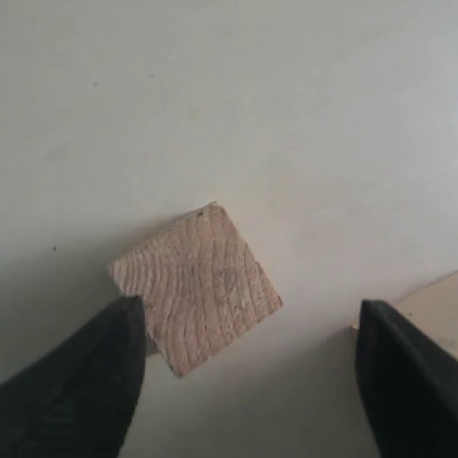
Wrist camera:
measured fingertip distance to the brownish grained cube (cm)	6
